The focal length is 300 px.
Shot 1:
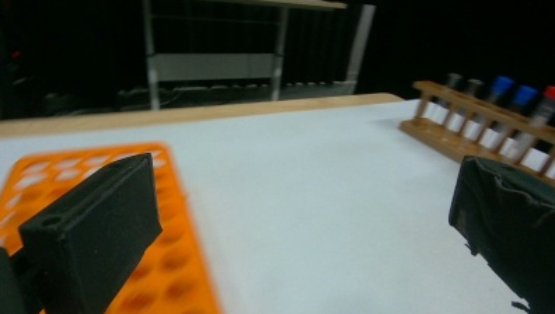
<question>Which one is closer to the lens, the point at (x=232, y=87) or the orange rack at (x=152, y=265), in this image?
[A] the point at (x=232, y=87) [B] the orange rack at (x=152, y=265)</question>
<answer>[B]</answer>
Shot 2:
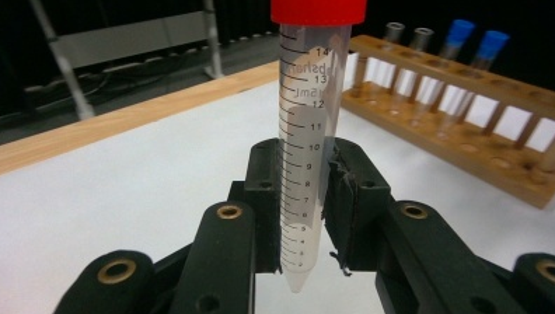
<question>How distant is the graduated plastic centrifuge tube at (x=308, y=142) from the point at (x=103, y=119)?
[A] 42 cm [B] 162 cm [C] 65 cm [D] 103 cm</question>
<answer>[A]</answer>
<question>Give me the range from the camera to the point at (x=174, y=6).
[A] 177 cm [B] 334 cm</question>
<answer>[A]</answer>
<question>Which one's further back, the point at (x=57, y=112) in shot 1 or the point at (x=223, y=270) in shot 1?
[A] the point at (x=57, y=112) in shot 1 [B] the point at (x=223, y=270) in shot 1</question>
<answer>[A]</answer>
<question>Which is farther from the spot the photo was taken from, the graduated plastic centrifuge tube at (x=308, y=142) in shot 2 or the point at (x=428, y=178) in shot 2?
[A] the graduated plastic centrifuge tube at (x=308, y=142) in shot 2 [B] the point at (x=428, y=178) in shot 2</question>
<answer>[B]</answer>
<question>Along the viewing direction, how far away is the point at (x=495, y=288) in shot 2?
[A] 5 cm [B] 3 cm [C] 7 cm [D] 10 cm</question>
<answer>[A]</answer>
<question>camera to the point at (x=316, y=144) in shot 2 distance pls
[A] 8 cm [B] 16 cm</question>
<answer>[A]</answer>
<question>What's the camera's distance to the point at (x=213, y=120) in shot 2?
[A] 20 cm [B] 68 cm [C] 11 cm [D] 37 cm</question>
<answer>[D]</answer>
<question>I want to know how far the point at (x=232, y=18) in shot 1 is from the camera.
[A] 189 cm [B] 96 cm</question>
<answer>[A]</answer>
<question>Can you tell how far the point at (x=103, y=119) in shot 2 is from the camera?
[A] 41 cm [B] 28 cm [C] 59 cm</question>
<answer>[A]</answer>
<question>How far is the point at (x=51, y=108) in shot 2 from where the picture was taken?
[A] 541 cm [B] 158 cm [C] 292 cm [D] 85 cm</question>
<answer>[B]</answer>
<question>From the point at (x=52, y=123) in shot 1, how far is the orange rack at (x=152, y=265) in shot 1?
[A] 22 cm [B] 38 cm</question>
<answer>[B]</answer>
